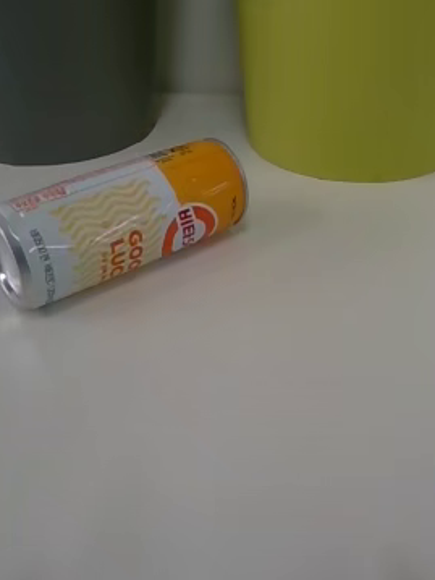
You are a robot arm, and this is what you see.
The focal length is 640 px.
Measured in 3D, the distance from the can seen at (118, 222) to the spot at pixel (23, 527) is 14.6 centimeters.
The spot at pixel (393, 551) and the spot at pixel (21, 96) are 36.2 centimeters apart.
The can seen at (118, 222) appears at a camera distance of 30.6 centimeters.
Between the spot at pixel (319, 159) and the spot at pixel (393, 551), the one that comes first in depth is the spot at pixel (393, 551).
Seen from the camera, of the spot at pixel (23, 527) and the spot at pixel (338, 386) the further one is the spot at pixel (338, 386).
